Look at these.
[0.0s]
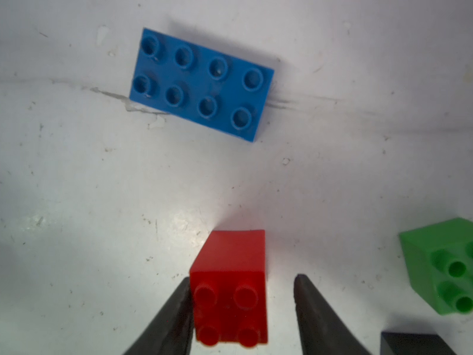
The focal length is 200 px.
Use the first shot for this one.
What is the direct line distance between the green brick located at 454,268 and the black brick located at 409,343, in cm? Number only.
5.2

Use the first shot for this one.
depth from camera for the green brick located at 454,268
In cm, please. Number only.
9.0

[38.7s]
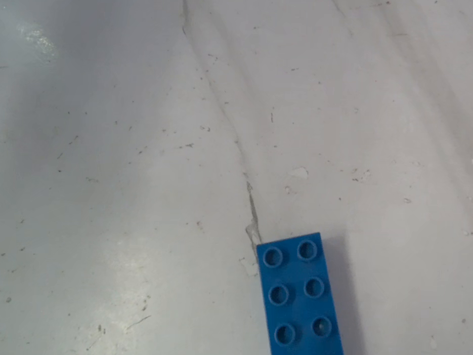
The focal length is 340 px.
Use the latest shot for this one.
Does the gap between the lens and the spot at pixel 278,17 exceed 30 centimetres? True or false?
False

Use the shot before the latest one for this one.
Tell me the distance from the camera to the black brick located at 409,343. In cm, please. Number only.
11.0

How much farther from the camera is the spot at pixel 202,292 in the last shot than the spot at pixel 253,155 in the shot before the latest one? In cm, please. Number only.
6.8

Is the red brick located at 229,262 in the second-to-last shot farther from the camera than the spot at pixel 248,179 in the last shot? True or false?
False

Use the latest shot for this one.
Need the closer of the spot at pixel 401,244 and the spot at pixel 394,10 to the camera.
spot at pixel 401,244

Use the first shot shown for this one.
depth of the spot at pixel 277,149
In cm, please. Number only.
11.0

